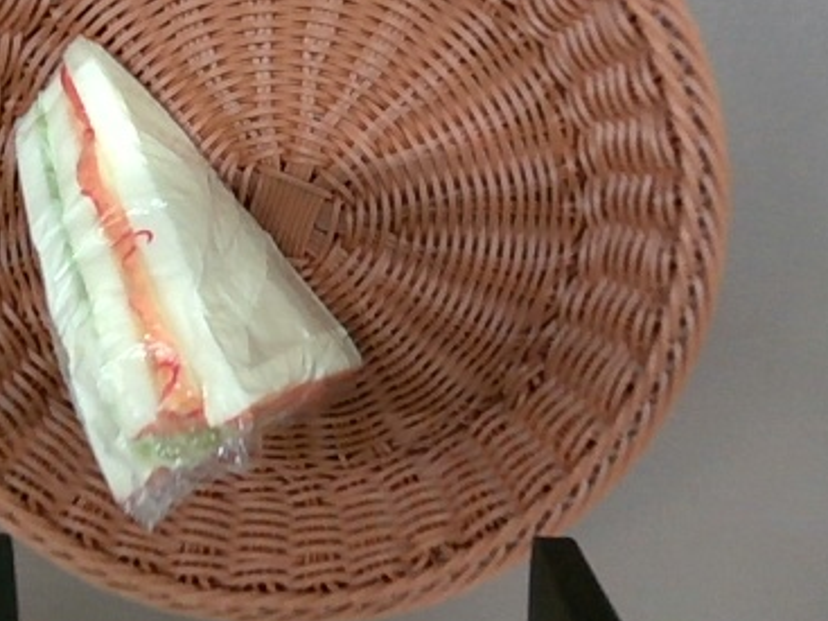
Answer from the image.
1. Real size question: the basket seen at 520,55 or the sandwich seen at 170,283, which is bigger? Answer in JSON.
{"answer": "basket"}
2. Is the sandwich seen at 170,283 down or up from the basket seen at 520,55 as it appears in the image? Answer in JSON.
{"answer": "down"}
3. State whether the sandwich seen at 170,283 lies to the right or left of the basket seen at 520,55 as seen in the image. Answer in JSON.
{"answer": "left"}
